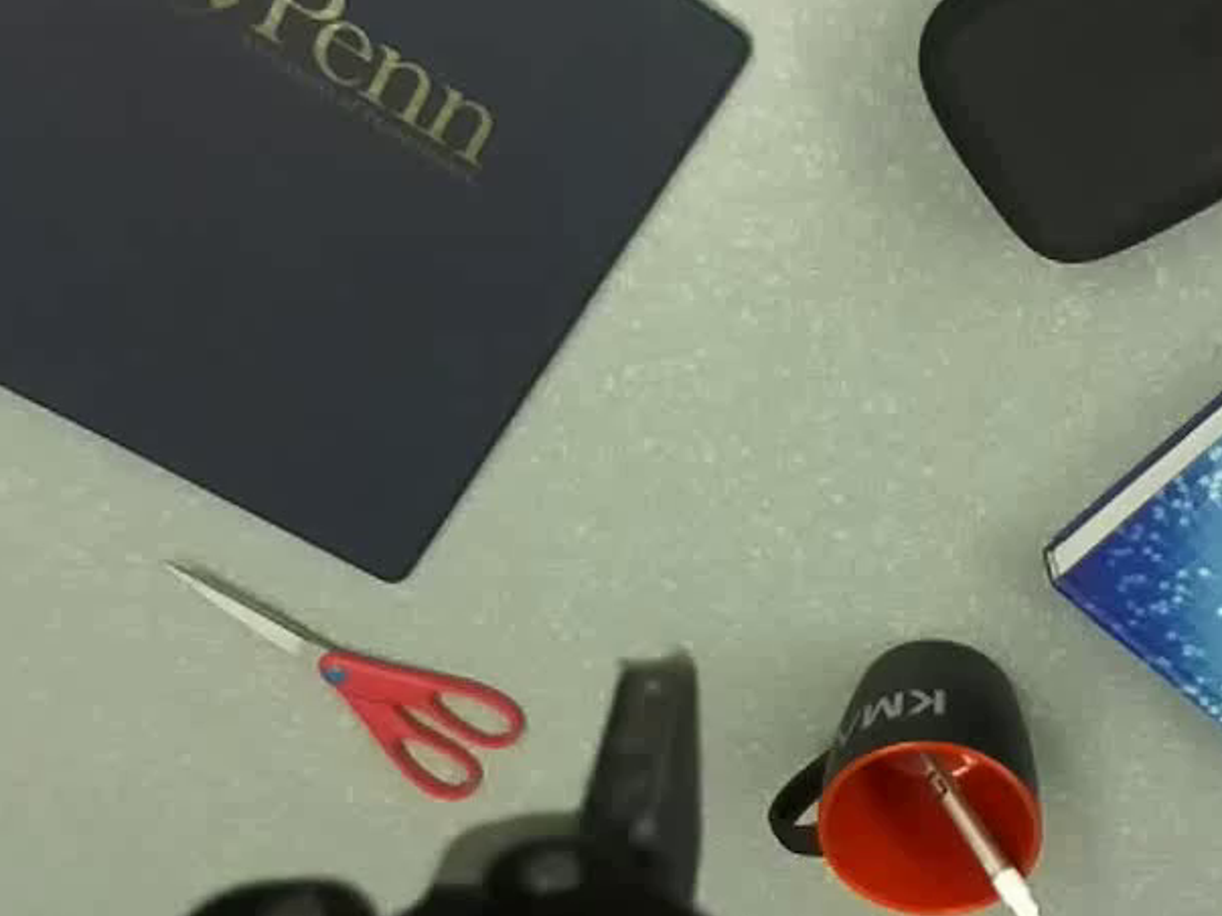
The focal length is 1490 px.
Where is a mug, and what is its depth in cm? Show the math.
Position in the image: (929, 706)
Opposite edges: (859, 894), (1010, 683)
Size in pixels = √((1010 - 859)² + (894 - 683)²) = 259 px
Physical size ≈ 10.7 cm
Distance = focal length · physical size / size in pixels = 1490 · 10.7 / 259 = 61.6 cm
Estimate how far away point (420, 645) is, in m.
0.678
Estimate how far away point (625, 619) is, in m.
0.658
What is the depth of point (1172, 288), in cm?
55.5
